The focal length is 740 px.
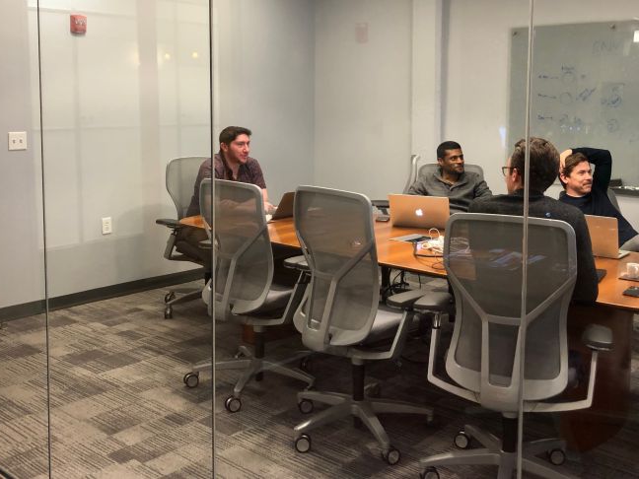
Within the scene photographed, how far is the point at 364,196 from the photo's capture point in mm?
2087

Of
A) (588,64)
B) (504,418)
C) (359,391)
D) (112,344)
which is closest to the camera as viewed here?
(588,64)

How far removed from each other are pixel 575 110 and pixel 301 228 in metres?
1.17

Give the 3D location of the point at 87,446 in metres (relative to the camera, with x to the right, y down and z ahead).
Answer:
(-0.90, 0.80, 2.88)

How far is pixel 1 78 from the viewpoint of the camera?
3.09 m

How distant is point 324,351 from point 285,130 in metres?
0.87

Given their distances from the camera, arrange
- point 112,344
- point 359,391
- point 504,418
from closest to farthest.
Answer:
point 504,418 → point 359,391 → point 112,344

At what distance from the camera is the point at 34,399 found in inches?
127

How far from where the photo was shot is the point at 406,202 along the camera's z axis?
1909 millimetres

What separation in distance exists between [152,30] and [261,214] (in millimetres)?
720

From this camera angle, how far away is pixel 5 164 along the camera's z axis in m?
3.15

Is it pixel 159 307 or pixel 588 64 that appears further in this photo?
pixel 159 307

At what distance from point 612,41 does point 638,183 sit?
0.88 ft

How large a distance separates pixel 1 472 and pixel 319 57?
2.46m

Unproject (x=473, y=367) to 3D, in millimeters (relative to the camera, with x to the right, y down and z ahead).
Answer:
(465, 384, 2225)

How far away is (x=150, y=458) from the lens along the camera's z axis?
2628 millimetres

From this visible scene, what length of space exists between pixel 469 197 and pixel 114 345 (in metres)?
1.52

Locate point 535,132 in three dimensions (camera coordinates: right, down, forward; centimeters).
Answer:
(46, -23, 156)

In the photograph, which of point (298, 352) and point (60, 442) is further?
point (60, 442)

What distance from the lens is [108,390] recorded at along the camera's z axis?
281 cm

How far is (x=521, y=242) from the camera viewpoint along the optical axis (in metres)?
1.88

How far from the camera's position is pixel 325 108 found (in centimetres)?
196
